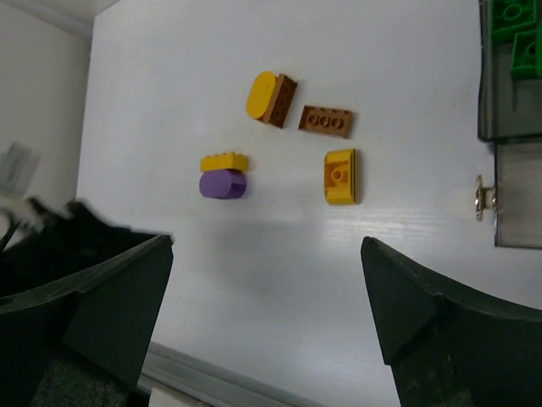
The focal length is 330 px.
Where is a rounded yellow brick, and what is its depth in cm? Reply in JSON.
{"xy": [264, 84], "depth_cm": 42.6}
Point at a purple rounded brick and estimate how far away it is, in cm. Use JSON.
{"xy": [221, 184], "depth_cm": 45.2}
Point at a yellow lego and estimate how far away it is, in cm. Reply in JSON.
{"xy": [340, 163], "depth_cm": 36.6}
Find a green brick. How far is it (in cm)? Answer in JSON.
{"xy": [512, 16], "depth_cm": 28.3}
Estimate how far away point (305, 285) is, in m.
0.397
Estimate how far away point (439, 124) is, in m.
0.330
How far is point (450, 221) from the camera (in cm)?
31.5
